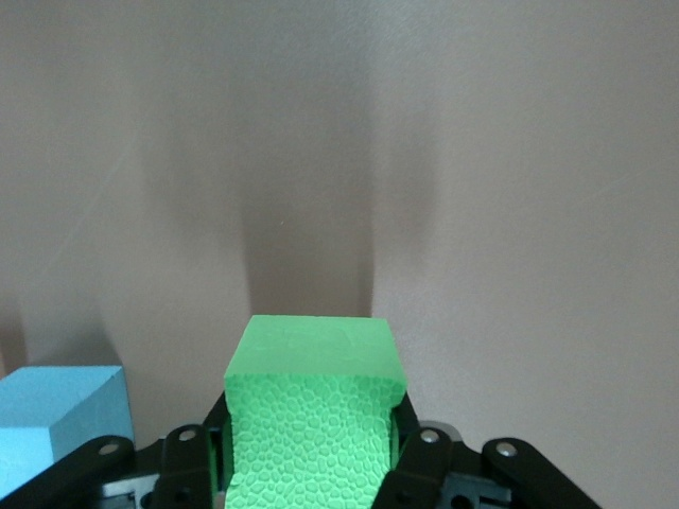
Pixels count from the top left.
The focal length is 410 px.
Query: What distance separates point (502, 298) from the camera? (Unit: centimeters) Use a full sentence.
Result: From where the picture was taken, point (502, 298) is about 22 cm away.
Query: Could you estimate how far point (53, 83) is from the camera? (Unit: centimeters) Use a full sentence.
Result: The camera sees point (53, 83) at a depth of 20 cm.
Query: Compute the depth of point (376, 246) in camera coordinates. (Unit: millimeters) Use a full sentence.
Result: The estimated depth of point (376, 246) from the camera is 212 mm.
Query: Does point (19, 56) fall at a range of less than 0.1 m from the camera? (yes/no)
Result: No
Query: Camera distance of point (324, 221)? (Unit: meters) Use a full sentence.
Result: Point (324, 221) lies at roughly 0.21 m from the camera.
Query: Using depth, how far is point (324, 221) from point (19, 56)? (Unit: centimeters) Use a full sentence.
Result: The Euclidean distance from point (324, 221) to point (19, 56) measures 17 cm.
